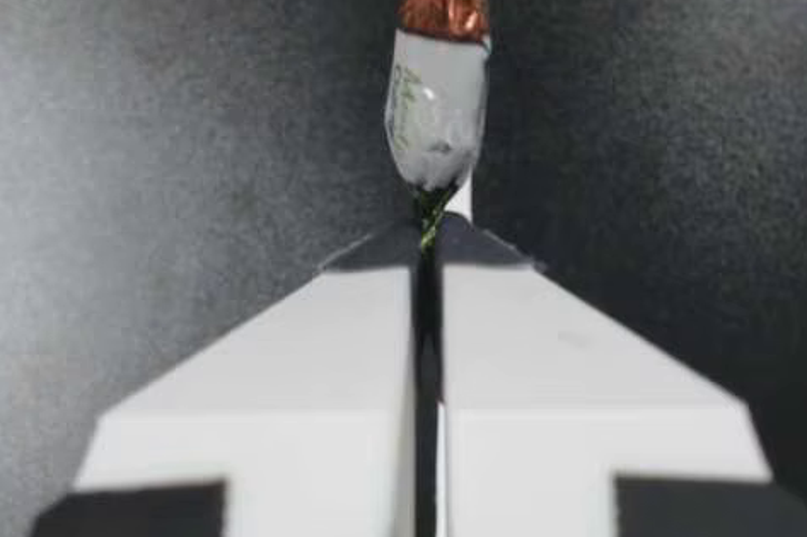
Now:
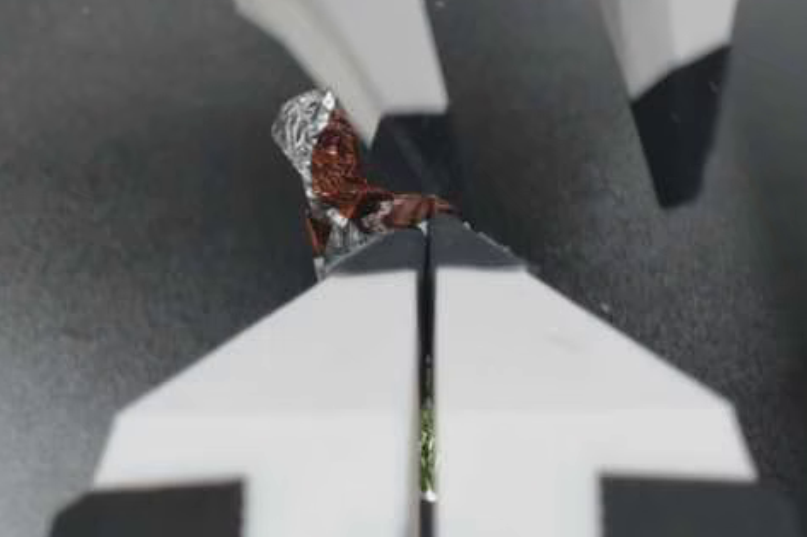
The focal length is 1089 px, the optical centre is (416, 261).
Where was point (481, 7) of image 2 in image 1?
out of view
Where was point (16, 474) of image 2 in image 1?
[90, 198]
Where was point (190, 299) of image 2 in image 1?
[268, 34]
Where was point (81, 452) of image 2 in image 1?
[155, 183]
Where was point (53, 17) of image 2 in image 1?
out of view
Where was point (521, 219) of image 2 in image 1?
out of view
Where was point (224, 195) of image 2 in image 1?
out of view
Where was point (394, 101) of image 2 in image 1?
moved
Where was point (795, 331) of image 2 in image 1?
out of view
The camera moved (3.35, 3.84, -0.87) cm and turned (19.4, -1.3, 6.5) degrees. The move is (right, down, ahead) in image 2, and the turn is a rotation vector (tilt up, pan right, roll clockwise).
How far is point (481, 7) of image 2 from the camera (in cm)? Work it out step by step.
In image 1: out of view, so can't triangulate
Estimated depth ≈ 40.1 cm
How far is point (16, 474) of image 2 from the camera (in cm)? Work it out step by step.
In image 1: (90, 198)
Lens distortion: small
Without the rotation = (90, 198) rotated by (-19.4, 1.3, -6.5) degrees = (119, 612)
Parallax in y = 612 − 474 = 138 px
Pixels from centre = 612 − 261 = 351 px
Depth = (focal length × move down − pixels from centre × move ahead) ÷ parallax = (1089 × 3.84 − 351 × (-0.87)) ÷ 138 = (4181.76 − (-305.37)) ÷ 138 = 4487.13 ÷ 138 = 32.5 cm
